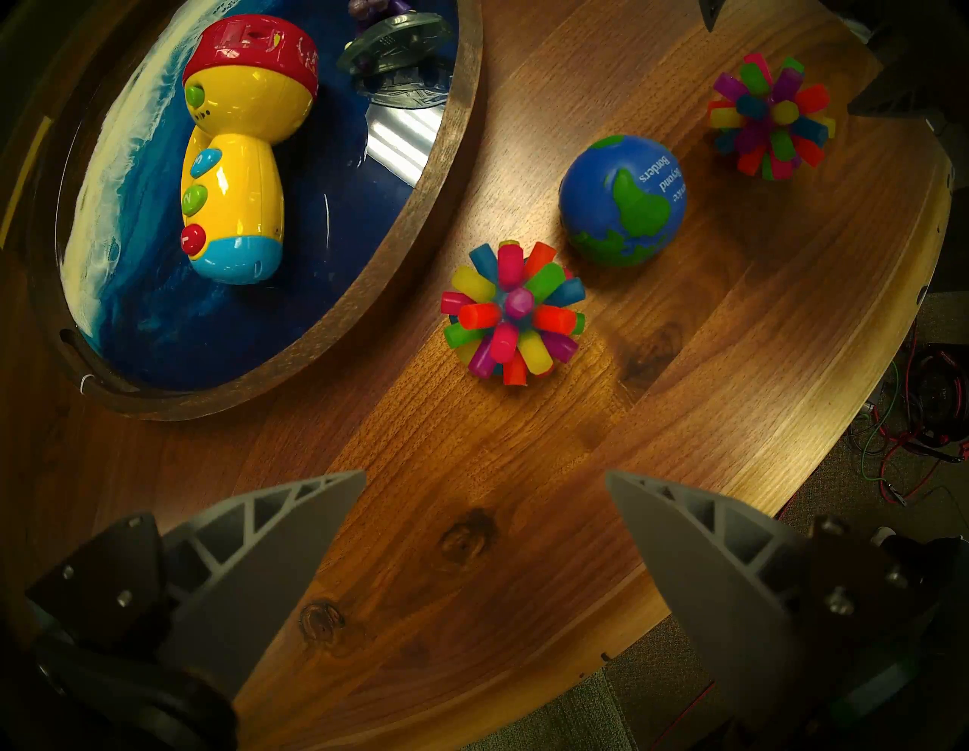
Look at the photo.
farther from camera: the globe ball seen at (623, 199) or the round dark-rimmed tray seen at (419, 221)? The round dark-rimmed tray is deeper.
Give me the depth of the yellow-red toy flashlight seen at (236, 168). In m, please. 0.168 m from the camera.
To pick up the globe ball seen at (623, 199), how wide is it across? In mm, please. About 60 mm, judging by the image.
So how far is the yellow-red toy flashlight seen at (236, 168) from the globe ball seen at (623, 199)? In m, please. Estimated: 0.193 m.
